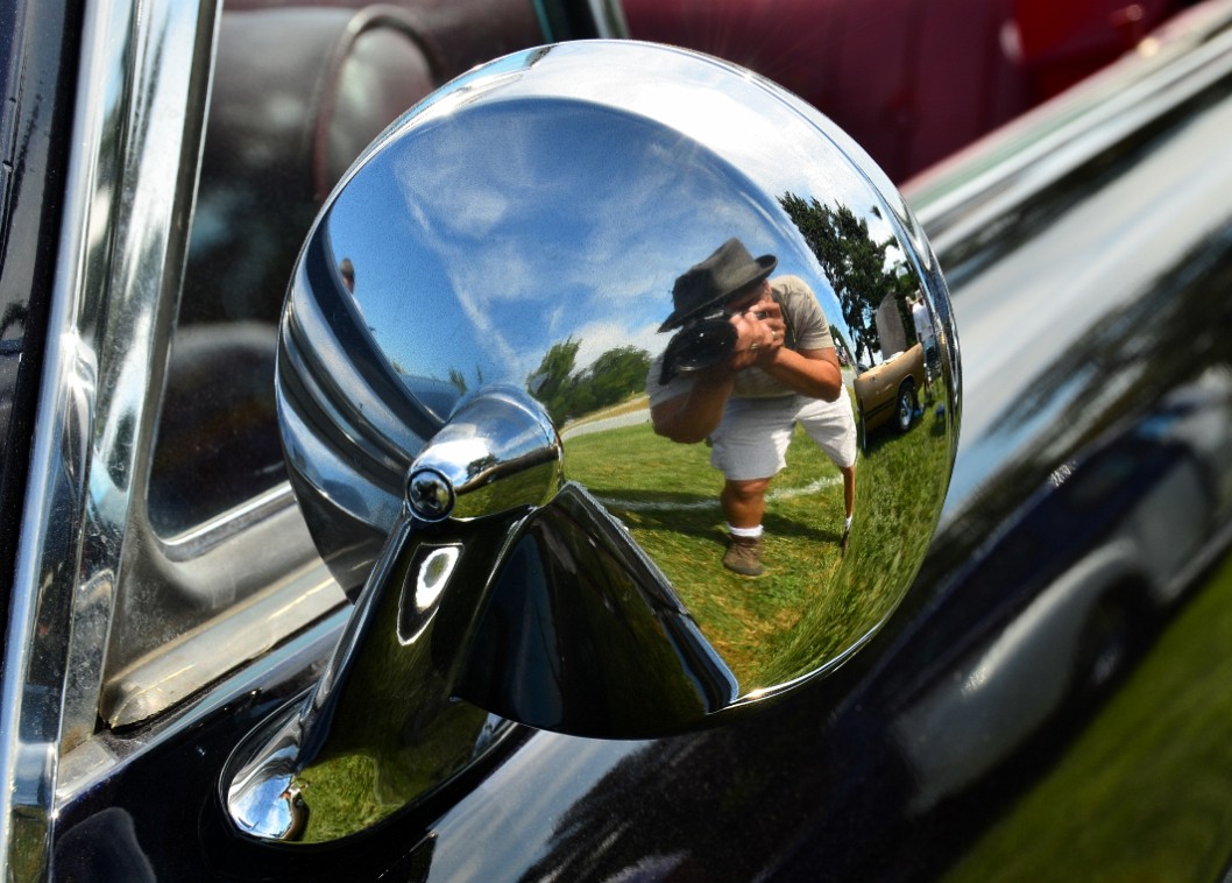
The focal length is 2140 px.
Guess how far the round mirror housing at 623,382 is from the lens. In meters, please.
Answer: 0.361 m from the camera.
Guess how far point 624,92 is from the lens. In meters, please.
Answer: 0.369 m from the camera.
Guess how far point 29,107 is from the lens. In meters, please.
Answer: 0.409 m from the camera.
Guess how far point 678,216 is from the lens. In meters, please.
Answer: 0.359 m from the camera.
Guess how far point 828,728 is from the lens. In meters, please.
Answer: 0.490 m from the camera.
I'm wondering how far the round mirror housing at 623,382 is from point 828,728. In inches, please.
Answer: Estimated: 6.2 in.
